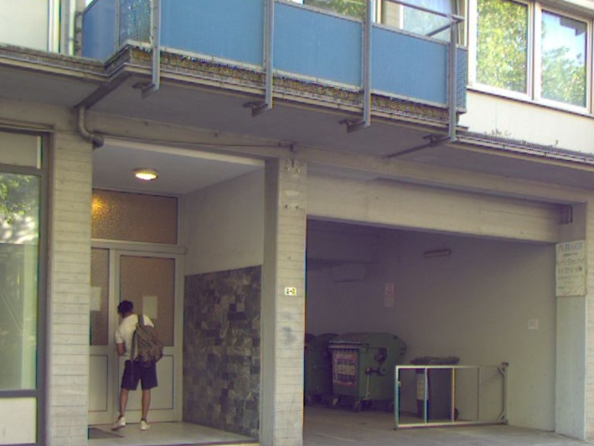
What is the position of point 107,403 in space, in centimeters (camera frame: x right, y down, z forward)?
(-253, 231, 1076)

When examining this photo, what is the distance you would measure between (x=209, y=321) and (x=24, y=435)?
3.48 m

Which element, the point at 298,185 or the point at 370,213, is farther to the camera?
the point at 370,213

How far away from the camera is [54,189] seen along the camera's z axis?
8153mm

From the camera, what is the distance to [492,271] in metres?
14.0

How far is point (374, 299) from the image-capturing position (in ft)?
54.5

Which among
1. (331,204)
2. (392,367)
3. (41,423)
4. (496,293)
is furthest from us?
(392,367)

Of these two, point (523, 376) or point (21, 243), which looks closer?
point (21, 243)

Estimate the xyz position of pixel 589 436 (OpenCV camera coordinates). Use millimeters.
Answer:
(4237, 2970, 11806)

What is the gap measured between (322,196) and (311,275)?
8.21 m

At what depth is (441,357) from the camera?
14.2 m

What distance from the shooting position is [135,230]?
441 inches

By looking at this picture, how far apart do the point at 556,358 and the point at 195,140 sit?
262 inches

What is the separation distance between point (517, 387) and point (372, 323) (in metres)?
3.97

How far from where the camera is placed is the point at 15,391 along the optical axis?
7878 mm

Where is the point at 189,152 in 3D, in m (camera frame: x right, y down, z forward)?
(-1.21, -0.74, 9.42)

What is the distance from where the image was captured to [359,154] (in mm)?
10239

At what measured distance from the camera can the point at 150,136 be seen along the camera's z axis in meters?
8.81

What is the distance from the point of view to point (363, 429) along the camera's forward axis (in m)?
11.2

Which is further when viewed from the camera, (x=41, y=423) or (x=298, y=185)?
(x=298, y=185)

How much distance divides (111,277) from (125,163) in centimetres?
171

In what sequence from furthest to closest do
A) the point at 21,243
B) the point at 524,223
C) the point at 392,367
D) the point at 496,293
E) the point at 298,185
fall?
1. the point at 392,367
2. the point at 496,293
3. the point at 524,223
4. the point at 298,185
5. the point at 21,243

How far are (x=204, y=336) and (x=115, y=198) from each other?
7.16 feet
